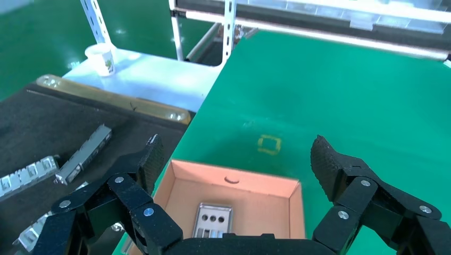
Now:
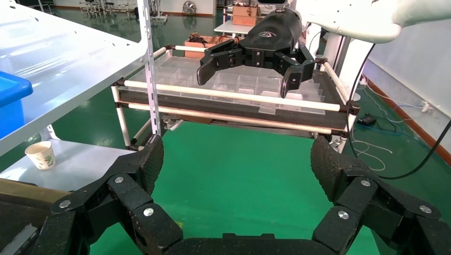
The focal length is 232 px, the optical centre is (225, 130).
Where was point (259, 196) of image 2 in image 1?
[374, 120]
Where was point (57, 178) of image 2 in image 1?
[118, 85]
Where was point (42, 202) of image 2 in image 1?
[109, 105]
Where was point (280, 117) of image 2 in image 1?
[379, 33]
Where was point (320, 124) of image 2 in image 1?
[434, 45]
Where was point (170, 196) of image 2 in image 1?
[260, 109]
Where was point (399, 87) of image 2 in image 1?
out of view
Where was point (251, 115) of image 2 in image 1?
[339, 29]
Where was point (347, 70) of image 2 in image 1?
out of view
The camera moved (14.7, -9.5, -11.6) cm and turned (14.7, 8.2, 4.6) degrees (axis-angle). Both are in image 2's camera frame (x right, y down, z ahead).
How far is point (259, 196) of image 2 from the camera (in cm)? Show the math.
In image 1: (374, 120)
Lens distortion: small
With the camera's turn undone = (374, 120) rotated by (-14.7, -8.2, -4.6) degrees = (334, 169)
Disparity in x = 334 − 259 = 75 px
Pixels from centre = 334 − 225 = 109 px
Depth = (focal length × move right − pixels from centre × move ahead) / disparity = (232 × 14.7 − 109 × (-11.6)) / 75 = (3410.4 − (-1264.4)) / 75 = 4674.8 / 75 = 62.3 cm
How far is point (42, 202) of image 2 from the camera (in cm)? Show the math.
In image 1: (109, 105)
Lens distortion: small
With the camera's turn undone = (109, 105) rotated by (-14.7, -8.2, -4.6) degrees = (63, 177)
Disparity in y = 177 − 202 = -25 px
Pixels from centre = 177 − 130 = 47 px
Depth = (focal length × move down − pixels from centre × move ahead) / disparity = (232 × (-9.5) − 47 × (-11.6)) / (-25) = (-2204 − (-545.2)) / (-25) = -1658.8 / (-25) = 66.4 cm
